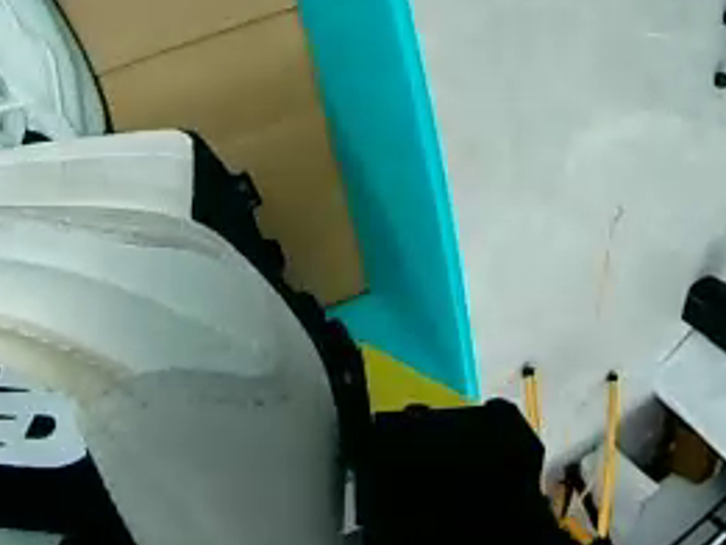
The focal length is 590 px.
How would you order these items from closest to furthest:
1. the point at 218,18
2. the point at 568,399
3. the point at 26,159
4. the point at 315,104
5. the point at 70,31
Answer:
the point at 26,159 < the point at 70,31 < the point at 218,18 < the point at 315,104 < the point at 568,399

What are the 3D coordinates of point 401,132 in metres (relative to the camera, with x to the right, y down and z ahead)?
(0.017, -0.061, 0.252)

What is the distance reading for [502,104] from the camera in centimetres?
133.3

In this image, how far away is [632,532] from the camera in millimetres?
2468

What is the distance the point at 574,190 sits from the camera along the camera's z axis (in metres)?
1.56

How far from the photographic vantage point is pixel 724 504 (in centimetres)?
239.0

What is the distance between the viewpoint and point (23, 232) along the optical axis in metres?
0.08

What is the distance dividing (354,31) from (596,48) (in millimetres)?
1372

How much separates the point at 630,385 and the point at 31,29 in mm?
2429

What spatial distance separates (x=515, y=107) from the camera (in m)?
1.35

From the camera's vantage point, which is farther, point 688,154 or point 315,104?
point 688,154

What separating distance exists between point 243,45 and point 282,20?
1.08 inches

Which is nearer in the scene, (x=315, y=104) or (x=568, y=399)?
(x=315, y=104)

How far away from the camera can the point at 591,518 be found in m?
2.22

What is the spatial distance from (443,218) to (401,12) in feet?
0.31

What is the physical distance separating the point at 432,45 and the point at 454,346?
103.0cm

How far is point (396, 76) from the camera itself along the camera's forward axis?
0.23m

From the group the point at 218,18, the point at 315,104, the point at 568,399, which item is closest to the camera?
the point at 218,18

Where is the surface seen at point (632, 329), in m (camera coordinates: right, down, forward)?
(1.000, 0.255, 2.030)

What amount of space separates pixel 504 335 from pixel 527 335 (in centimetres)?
9.6

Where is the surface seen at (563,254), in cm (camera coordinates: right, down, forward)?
(58.9, -3.4, 166.2)

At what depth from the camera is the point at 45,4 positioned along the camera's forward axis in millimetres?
231

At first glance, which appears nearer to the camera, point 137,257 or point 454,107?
point 137,257
